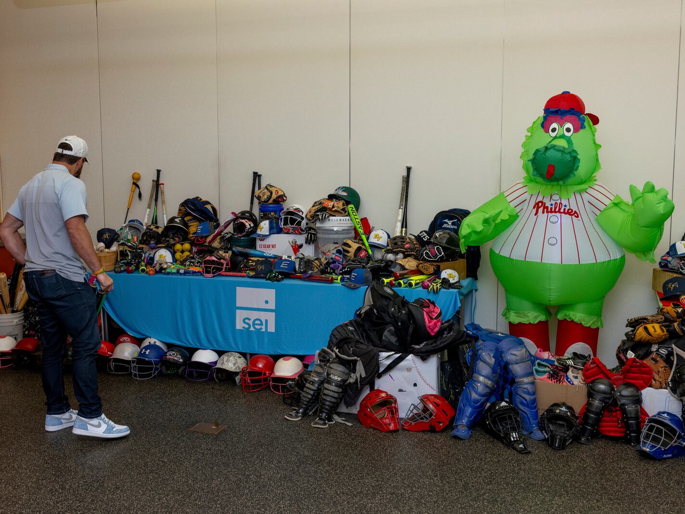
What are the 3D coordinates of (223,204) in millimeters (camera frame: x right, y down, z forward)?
(-1050, -457, 5688)

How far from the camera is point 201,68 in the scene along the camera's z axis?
560cm

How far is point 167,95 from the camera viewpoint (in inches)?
225

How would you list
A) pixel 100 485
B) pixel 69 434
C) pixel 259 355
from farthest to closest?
pixel 259 355 → pixel 69 434 → pixel 100 485

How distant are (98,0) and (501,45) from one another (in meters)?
3.54

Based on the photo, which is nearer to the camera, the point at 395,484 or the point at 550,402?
the point at 395,484

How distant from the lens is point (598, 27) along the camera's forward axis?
15.1 ft

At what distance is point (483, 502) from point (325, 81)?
140 inches

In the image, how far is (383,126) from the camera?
17.0 feet

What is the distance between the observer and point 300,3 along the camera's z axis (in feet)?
17.3

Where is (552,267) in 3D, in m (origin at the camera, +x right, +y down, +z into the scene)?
(1.29, 0.06, 4.04)

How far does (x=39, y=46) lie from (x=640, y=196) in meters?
5.36

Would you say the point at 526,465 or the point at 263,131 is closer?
the point at 526,465

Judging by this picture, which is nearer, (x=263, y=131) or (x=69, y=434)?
(x=69, y=434)

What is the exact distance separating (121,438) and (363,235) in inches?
87.9

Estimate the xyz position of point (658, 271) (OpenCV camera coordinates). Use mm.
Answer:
(2095, 99, 4355)

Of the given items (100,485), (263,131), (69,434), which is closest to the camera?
(100,485)

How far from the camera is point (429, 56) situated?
5001 mm

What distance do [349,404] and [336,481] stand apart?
803mm

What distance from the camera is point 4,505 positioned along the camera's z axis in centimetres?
283

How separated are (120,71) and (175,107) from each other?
0.65 meters

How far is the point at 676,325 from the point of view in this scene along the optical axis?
11.9 feet

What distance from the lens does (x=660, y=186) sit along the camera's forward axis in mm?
4620
